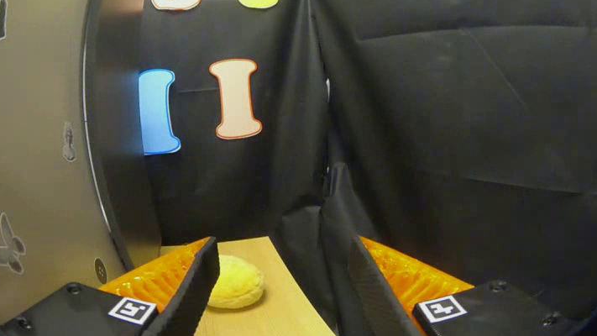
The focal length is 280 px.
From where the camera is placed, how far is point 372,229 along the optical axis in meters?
0.80

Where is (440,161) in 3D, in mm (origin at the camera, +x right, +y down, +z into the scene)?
(326, -5, 556)

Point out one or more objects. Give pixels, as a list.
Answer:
- open door (13, 123)

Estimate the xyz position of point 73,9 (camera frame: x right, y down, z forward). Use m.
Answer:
(-0.262, -0.193, 0.171)

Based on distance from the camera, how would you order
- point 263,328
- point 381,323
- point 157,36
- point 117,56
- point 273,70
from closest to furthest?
point 381,323
point 117,56
point 263,328
point 157,36
point 273,70

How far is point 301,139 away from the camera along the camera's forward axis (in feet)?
2.84

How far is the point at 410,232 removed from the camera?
2.210 ft

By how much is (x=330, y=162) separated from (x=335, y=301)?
614 mm

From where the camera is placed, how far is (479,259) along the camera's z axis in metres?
0.51

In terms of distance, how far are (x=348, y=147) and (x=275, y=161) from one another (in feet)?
0.81

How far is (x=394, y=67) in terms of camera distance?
58.8cm

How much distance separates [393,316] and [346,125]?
0.75 meters

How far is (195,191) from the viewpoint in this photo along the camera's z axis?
0.80 meters

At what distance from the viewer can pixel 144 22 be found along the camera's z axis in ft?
2.02

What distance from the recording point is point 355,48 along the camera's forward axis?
2.201ft

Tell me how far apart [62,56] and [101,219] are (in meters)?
0.24

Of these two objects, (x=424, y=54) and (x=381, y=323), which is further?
(x=424, y=54)

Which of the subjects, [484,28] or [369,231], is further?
[369,231]
